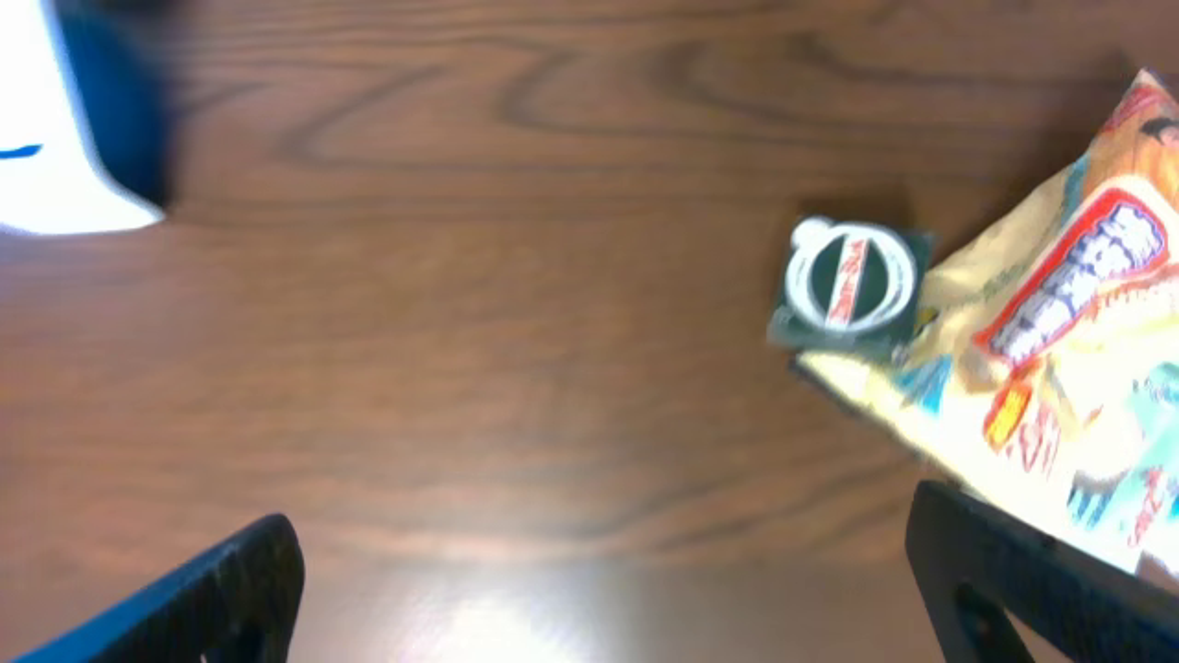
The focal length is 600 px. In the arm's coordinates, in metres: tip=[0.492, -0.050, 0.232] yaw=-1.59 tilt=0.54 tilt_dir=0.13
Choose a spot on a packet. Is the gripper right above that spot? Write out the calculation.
Packet: at (1028, 396)
Where the gripper would land: (624, 435)
Offset right in the image ≈ 0.174 m
Offset up in the image ≈ 0.022 m
Image right, in the arm's axes = (cos(yaw), sin(yaw)) = (cos(-1.59), sin(-1.59)) = (-0.019, -1.000)
Image up, in the arm's axes = (-sin(yaw), cos(yaw)) = (1.000, -0.019)
Move = offset right * image right + offset up * image up = 0.174 * (-0.019, -1.000) + 0.022 * (1.000, -0.019) = (0.019, -0.174) m
New position = tip + move = (0.492, -0.050) + (0.019, -0.174) = (0.511, -0.224) m
Length of the move = sqrt(0.019^2 + (-0.174)^2) = 0.175 m
Lined up (within 0.02 m)? 0.175 >= 0.02, so no
